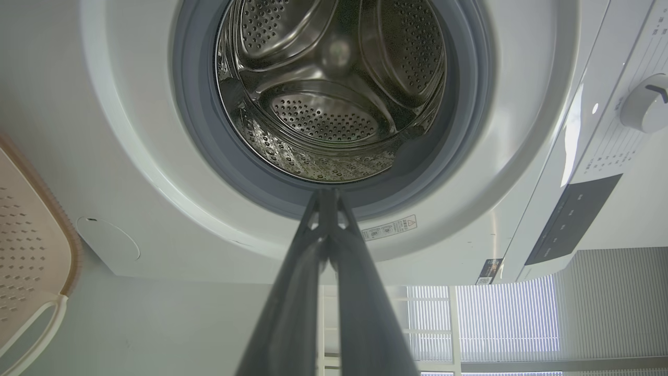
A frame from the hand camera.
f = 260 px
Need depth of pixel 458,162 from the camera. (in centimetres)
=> 31.6 centimeters
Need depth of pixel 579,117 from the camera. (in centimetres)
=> 26.1 centimeters
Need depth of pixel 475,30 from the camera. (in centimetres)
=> 23.7 centimeters
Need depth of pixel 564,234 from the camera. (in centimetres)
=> 36.5 centimeters
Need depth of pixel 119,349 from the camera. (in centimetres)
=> 52.4 centimeters
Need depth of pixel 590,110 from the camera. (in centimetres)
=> 25.6 centimeters
